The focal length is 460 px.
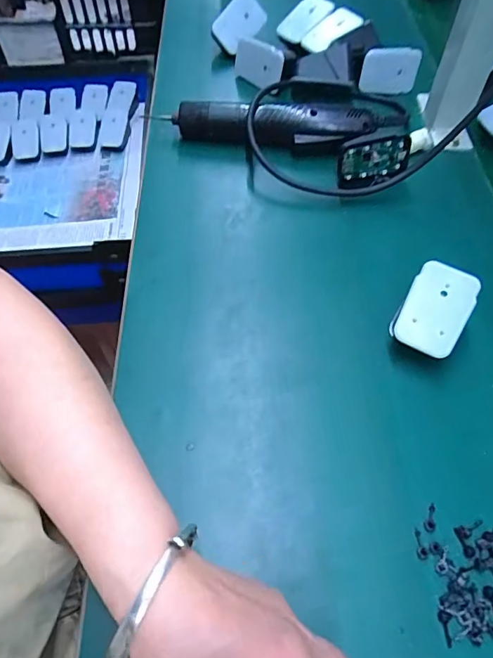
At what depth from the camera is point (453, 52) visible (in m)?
0.450

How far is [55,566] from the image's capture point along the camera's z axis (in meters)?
0.223

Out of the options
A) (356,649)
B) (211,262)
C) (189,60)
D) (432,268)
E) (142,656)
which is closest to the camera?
(142,656)

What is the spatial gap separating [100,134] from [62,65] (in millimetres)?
143

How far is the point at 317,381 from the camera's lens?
34.9 centimetres

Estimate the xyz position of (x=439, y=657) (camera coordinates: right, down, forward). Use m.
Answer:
(0.107, 0.182, 0.255)

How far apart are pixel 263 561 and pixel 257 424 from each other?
0.287 feet

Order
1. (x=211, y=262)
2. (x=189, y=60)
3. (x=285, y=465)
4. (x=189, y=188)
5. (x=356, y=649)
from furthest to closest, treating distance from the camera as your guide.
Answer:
(x=189, y=60)
(x=189, y=188)
(x=211, y=262)
(x=285, y=465)
(x=356, y=649)

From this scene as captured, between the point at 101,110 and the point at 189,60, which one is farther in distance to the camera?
the point at 101,110

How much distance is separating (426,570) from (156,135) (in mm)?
456

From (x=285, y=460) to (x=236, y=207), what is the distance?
0.239 metres

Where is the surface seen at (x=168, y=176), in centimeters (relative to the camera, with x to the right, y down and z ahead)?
(-8.0, -15.6, 47.7)

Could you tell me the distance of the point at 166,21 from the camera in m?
0.703

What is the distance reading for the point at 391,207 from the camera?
1.446ft

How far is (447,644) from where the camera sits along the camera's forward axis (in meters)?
0.258

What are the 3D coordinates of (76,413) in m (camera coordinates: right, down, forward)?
(-0.086, 0.043, 0.236)

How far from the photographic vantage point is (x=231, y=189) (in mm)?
448

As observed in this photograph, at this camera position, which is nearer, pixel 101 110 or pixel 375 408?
pixel 375 408

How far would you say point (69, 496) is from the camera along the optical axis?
21.9cm

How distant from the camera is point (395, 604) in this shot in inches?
10.61

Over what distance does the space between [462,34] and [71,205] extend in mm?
569

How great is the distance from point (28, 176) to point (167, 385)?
0.611 meters

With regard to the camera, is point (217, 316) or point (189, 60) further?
point (189, 60)
